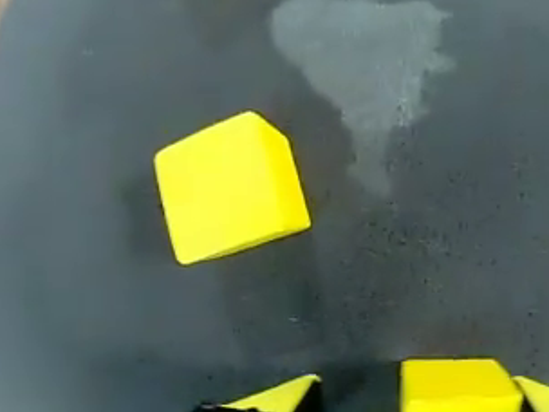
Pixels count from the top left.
Query: Determine whether the point at column 484, row 291 or the point at column 127, row 297 is closer to the camera.
Result: point at column 484, row 291
Query: Find out if the point at column 138, row 241 is farther than 0.29 m from the camera
(yes/no)
Result: no
Query: From the camera, how far is the point at column 418, row 187 (m)? Leave out the unit.
Result: 0.107
